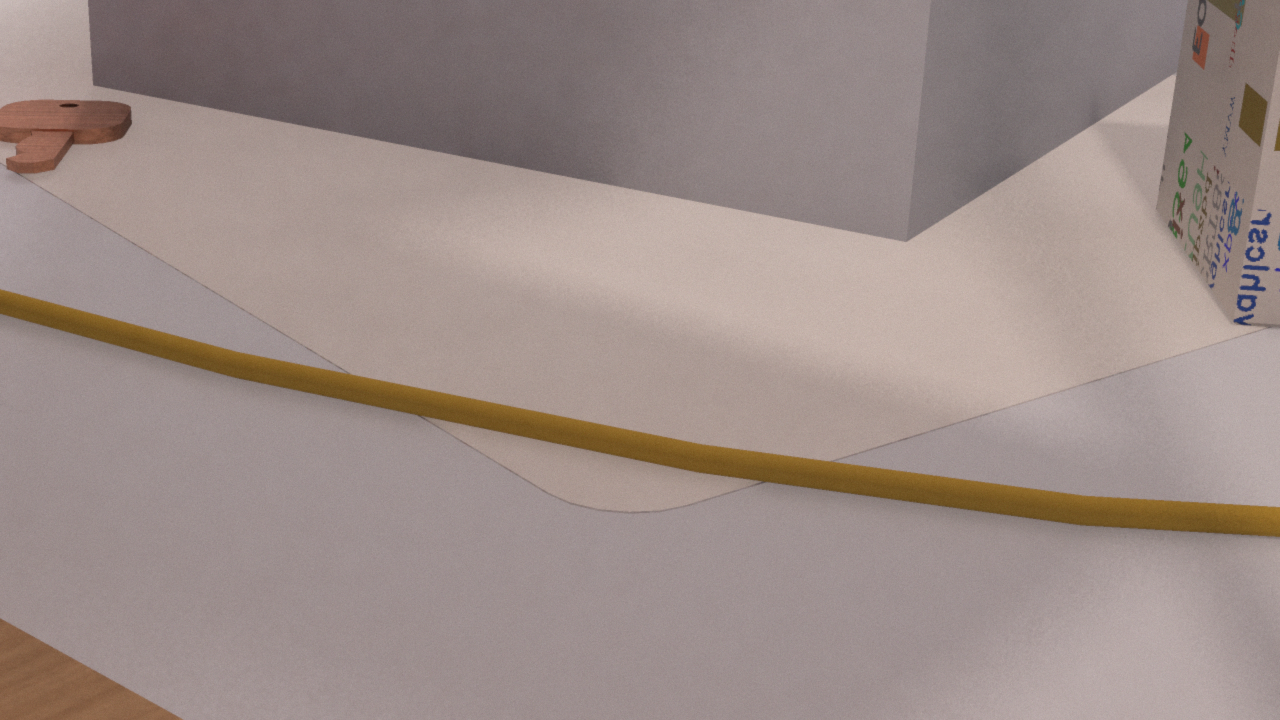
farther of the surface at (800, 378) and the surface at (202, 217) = the surface at (202, 217)
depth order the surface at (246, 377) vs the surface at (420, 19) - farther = the surface at (420, 19)
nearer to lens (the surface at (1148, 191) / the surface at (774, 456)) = the surface at (774, 456)
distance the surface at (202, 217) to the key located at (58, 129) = 0.061 m
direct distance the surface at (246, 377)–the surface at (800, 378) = 0.078 m
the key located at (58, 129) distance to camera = 0.364 m
